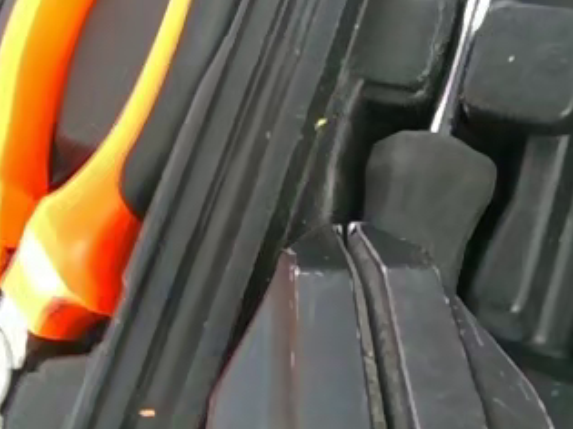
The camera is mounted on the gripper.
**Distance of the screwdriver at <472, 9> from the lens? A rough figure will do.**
about 111 mm

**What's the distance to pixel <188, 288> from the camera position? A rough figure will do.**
about 99 mm

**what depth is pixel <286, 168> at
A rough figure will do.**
about 101 mm

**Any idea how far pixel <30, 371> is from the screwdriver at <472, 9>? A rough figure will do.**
about 87 mm

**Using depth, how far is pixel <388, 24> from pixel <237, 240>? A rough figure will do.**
about 41 mm

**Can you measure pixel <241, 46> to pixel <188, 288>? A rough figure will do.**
about 37 mm

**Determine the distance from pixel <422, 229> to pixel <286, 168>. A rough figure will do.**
about 21 mm

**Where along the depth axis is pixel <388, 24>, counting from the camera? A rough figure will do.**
about 109 mm

